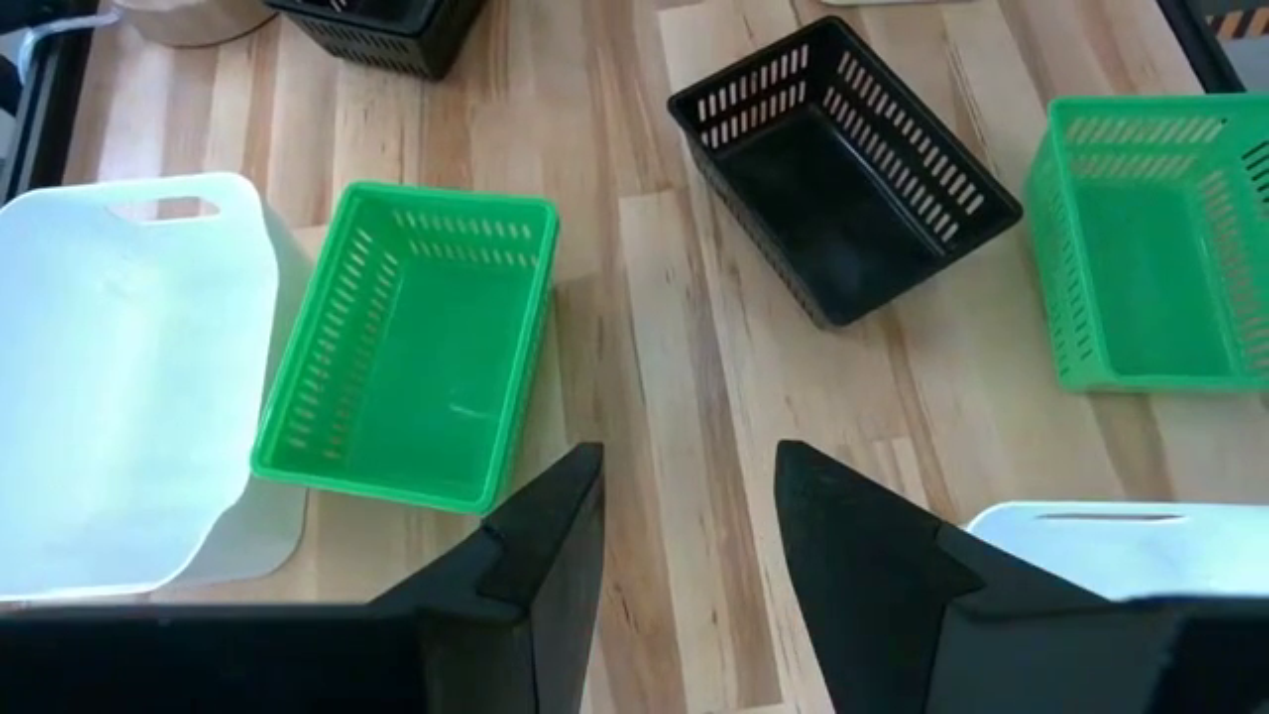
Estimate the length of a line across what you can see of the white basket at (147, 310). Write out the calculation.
Real size ≈ 21.2 cm
Edges: (154, 181), (154, 586)
Size in pixels = 586 − 181 = 405 px
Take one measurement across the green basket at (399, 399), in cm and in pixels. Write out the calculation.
Real size ≈ 12.0 cm
Edges: (301, 315), (533, 368)
Size in pixels = √((533 − 301)² + (368 − 315)²) = 238 px
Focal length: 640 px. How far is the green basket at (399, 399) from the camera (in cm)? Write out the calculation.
Depth = focal length × real size / size in pixels = 640 × 12.0 / 238 = 32.3 cm
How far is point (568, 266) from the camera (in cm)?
38.4
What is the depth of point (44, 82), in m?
0.45
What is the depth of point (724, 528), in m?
0.33
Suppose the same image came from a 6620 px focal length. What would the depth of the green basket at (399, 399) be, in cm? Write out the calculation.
Depth = focal length × real size / size in pixels = 6620 × 12.0 / 238 = 333.8 cm
